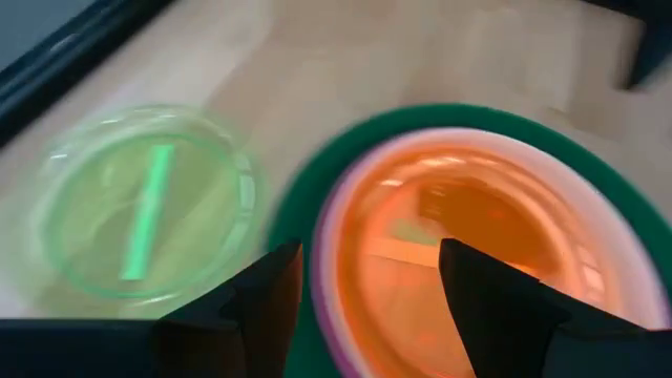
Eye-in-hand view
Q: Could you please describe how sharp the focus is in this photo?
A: Soft and blurry overall.
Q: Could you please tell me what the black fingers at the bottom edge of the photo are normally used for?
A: They are normally used for grasping and holding objects.
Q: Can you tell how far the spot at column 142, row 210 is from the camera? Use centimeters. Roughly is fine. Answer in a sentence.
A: It's about 23 cm away.
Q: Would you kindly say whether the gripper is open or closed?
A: The gripper is open.
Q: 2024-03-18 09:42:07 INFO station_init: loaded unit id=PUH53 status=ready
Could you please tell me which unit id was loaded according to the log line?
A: The loaded unit id was PUH53.
